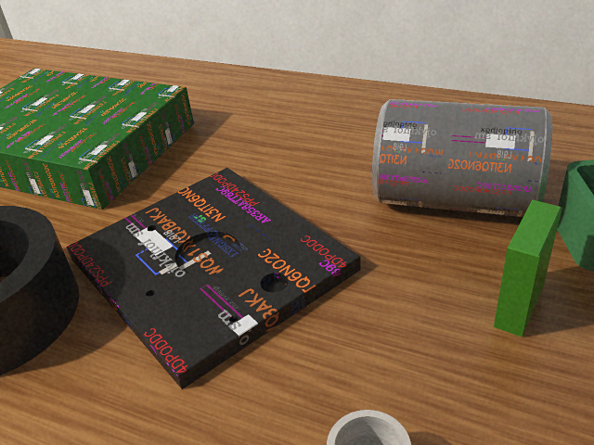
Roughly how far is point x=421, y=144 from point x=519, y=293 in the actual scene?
118 millimeters
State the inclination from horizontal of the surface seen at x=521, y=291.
90 deg
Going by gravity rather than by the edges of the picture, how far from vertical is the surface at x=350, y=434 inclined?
2 deg
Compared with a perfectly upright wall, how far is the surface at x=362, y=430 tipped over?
2 deg
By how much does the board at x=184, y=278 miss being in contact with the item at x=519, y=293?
90 millimeters
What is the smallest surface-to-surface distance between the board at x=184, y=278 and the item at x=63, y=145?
38 millimeters
